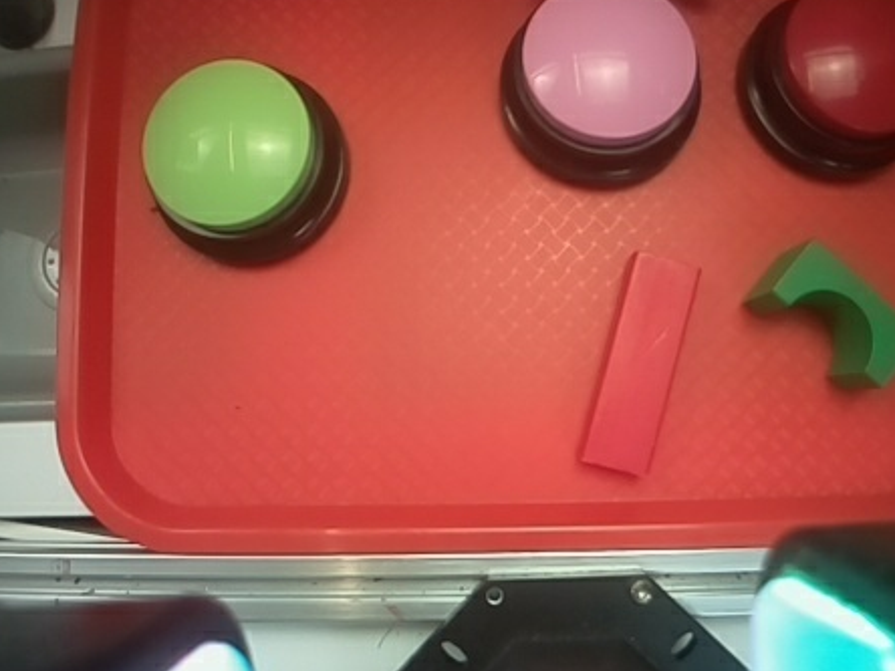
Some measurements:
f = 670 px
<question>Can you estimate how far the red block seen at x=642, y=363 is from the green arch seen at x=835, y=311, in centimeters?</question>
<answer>Just about 8.8 cm.</answer>
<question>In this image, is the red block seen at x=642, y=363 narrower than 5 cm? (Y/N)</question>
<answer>Y.</answer>
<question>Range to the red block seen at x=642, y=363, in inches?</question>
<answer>That's 10.7 in.</answer>
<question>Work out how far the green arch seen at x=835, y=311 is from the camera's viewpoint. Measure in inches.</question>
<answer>11.0 in or so.</answer>
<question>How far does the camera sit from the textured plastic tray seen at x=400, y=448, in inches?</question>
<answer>It's 11.2 in away.</answer>
